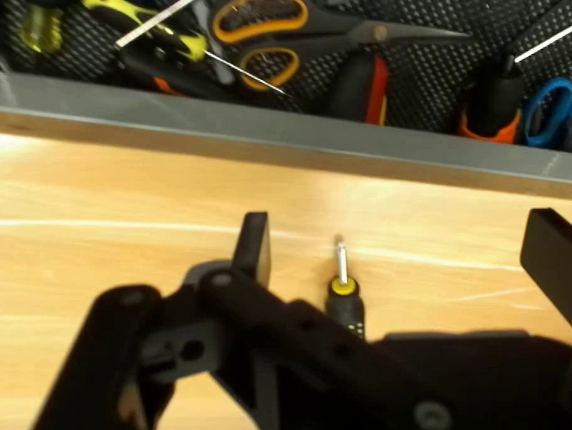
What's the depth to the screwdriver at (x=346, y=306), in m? The distance between the lens and the screwdriver at (x=346, y=306) is 0.352 m.
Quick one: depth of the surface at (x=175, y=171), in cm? The surface at (x=175, y=171) has a depth from the camera of 29.7 cm.
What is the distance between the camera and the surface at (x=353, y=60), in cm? The surface at (x=353, y=60) appears at a camera distance of 38.2 cm.
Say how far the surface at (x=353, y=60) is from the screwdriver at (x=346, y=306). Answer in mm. The segment joining the surface at (x=353, y=60) and the screwdriver at (x=346, y=306) has a length of 201 mm.
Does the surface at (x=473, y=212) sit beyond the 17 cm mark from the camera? yep
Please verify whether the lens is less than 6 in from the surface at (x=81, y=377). yep
